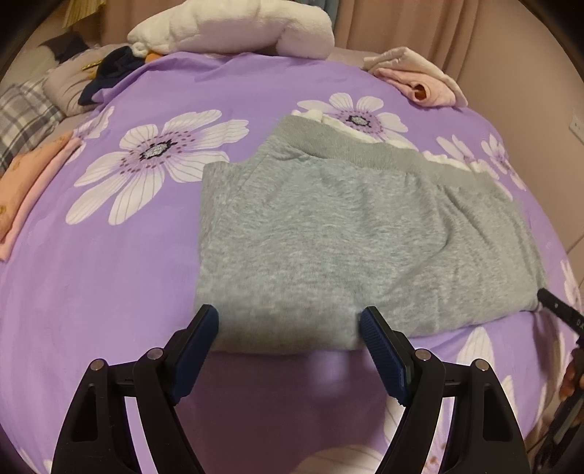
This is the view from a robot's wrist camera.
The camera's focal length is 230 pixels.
pixel [473, 178] depth	25.2 cm
pixel [108, 195] → pixel [351, 331] length	26.6 cm
pixel [147, 150] depth (from camera)	23.7 cm
camera-to-pixel [229, 139] distance	25.4 cm
depth of pixel [108, 195]	18.3 cm
Euclidean distance pixel [353, 88] to pixel [473, 178]	33.6 cm
measured distance pixel [325, 174] to pixel [229, 139]	14.4 cm
pixel [351, 331] camera distance	11.5 cm
